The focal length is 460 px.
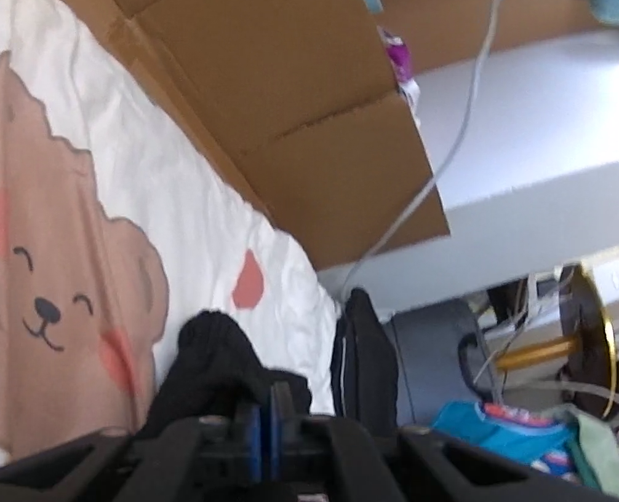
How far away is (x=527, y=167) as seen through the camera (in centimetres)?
59.5

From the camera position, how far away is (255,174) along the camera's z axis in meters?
0.539

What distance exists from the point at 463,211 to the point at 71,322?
0.537 metres

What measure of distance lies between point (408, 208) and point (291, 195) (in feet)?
0.474

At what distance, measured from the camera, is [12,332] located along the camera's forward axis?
16.4 centimetres

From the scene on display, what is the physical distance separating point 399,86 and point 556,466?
59.3cm

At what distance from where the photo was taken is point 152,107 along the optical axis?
1.135ft

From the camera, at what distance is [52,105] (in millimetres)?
222

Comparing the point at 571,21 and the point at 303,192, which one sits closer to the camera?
the point at 303,192

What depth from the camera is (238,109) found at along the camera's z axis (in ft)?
1.561

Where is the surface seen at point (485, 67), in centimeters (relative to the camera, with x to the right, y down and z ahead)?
(33.1, -34.2, 75.1)

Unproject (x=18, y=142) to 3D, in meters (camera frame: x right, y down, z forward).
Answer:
(-0.145, -0.059, 0.192)

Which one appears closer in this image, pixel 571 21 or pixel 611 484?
pixel 611 484

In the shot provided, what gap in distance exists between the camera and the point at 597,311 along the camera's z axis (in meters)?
1.226

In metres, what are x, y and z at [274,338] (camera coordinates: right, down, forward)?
(-0.034, 0.088, 0.447)

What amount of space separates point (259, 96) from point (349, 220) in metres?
0.208

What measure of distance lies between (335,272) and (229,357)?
0.412 meters

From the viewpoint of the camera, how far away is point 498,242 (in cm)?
66.8

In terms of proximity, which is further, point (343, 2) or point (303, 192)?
point (303, 192)

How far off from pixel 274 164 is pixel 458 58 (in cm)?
48.0

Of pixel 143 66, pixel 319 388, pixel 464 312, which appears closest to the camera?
pixel 143 66

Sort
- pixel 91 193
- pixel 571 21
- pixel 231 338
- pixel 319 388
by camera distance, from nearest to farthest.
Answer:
pixel 91 193
pixel 231 338
pixel 319 388
pixel 571 21

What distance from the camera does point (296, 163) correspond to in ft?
1.742
